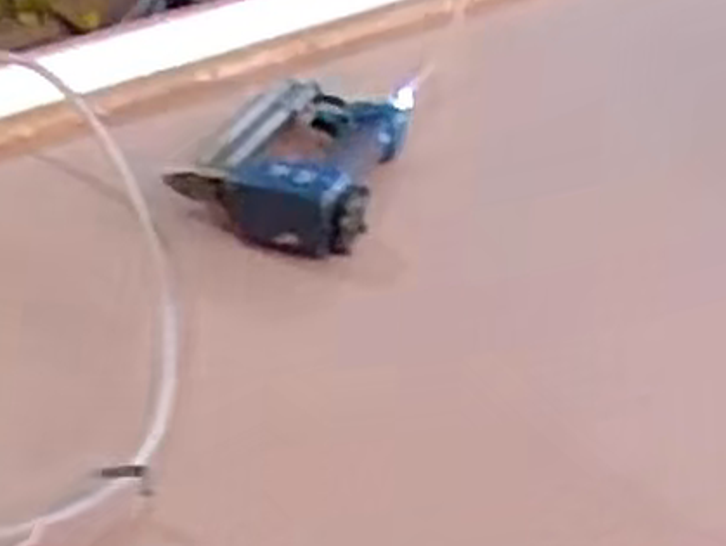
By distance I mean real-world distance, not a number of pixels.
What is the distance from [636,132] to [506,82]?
126 millimetres

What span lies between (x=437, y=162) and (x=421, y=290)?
0.15 meters

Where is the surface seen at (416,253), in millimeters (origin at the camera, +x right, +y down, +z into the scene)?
(43, -15, 1086)

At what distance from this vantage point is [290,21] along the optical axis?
53.57 inches

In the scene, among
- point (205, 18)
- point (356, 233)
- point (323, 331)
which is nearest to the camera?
point (323, 331)

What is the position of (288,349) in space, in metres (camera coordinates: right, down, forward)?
(-0.053, 0.054, 0.952)

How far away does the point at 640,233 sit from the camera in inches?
46.35

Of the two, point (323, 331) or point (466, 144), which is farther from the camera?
point (466, 144)

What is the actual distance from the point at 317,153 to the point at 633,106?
29.3cm

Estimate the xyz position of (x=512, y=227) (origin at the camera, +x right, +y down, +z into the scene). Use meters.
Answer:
(0.123, -0.037, 1.138)

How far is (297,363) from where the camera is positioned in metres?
0.95

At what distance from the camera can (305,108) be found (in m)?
1.21

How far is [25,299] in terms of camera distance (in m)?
1.16

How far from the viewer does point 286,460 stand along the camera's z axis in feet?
3.01

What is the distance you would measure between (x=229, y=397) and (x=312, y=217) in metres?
0.22

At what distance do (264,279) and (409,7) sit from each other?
1.763 feet

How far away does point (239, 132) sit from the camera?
1.21 meters

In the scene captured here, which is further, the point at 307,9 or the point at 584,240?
the point at 307,9

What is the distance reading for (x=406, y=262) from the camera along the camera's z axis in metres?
1.08

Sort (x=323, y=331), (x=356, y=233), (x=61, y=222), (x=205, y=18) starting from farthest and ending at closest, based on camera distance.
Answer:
1. (x=205, y=18)
2. (x=61, y=222)
3. (x=356, y=233)
4. (x=323, y=331)

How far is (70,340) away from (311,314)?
0.28 metres

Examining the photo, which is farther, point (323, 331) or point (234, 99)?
point (234, 99)

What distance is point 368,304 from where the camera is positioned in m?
1.03
